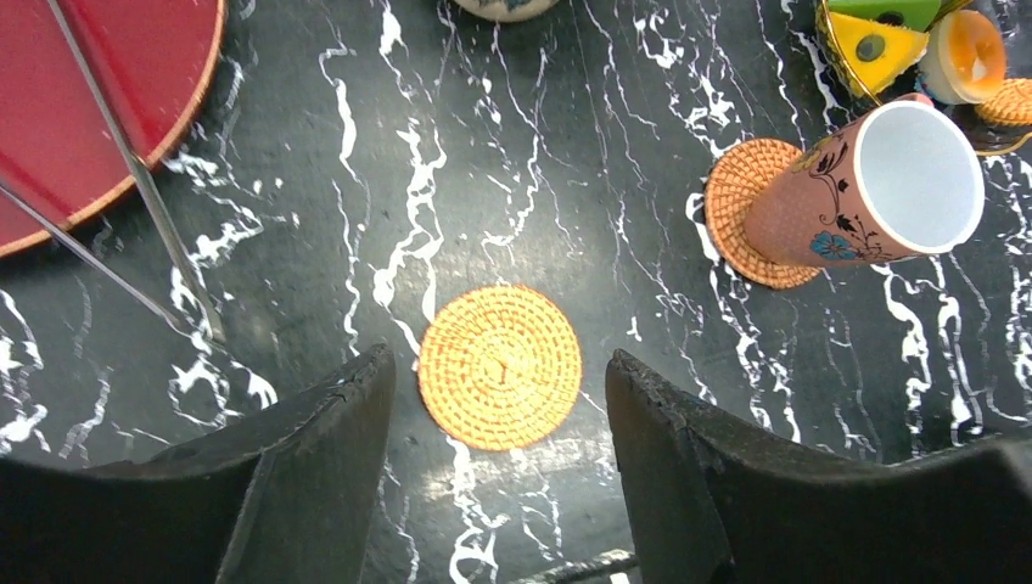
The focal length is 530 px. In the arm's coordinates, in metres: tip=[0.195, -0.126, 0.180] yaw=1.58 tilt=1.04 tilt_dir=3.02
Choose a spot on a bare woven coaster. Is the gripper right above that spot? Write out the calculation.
Bare woven coaster: pixel (499, 353)
Spot straight below the gripper: (440, 367)
Offset right in the picture ≈ 0.035 m
Offset up in the picture ≈ 0.009 m
Picture right, in the arm's axes = (cos(yaw), sin(yaw)) = (cos(1.58), sin(1.58)) = (-0.009, 1.000)
Picture up, in the arm's axes = (-sin(yaw), cos(yaw)) = (-1.000, -0.009)
Move = offset right × picture right + offset up × picture up = 0.035 × (-0.009, 1.000) + 0.009 × (-1.000, -0.009) = (-0.009, 0.035) m
Target = tip + move = (0.195, -0.126) + (-0.009, 0.035) = (0.186, -0.091) m
Distance to move = √((-0.009)² + 0.035²) = 0.036 m
Lined up (within 0.02 m)? 0.036 ≥ 0.02, so no
